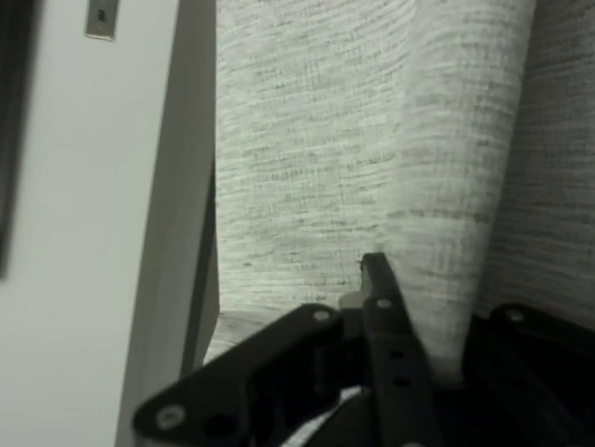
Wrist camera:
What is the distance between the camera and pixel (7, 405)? I'd say 1.214m.
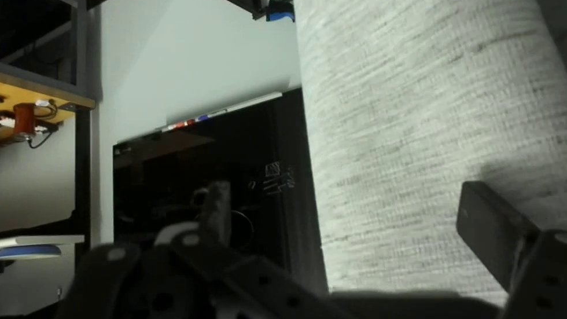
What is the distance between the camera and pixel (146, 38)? I'd say 2.203m.
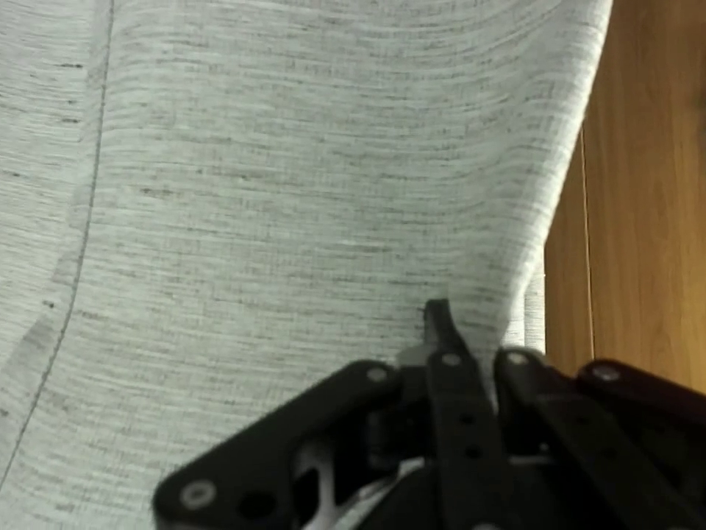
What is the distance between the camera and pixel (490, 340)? I'd say 0.143m.
